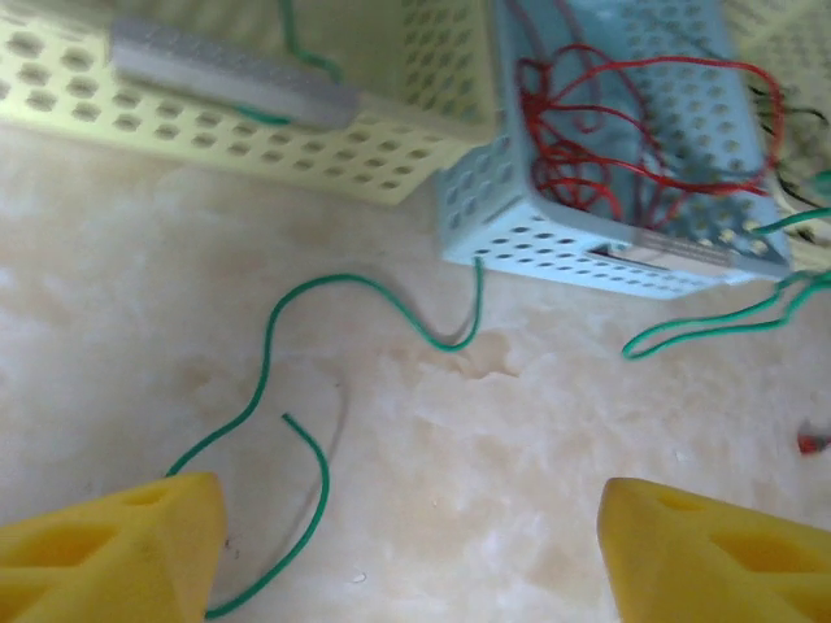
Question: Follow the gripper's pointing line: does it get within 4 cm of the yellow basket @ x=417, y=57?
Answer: no

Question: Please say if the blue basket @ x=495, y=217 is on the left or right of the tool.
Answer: right

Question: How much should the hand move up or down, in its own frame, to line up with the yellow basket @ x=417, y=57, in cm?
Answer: up 7.7 cm

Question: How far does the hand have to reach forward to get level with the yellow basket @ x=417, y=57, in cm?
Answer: 25.4 cm

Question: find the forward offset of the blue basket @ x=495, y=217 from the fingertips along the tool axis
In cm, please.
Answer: 16.3 cm

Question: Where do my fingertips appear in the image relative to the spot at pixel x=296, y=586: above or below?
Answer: above

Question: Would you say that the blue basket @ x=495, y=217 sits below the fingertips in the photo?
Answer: no

